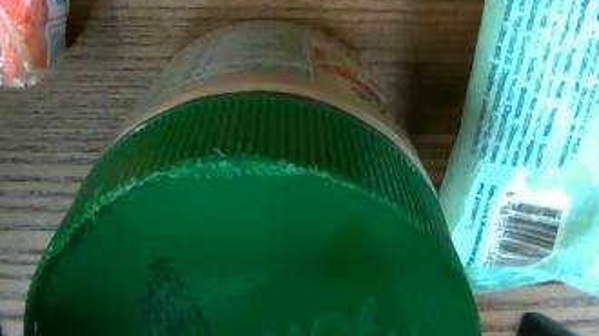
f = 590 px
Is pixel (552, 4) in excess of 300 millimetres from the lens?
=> No
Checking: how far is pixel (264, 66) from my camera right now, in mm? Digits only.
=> 102
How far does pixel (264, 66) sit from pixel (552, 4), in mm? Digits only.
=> 63
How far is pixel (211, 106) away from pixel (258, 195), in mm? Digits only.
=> 20
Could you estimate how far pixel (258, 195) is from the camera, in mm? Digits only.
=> 73
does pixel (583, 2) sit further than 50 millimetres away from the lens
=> Yes
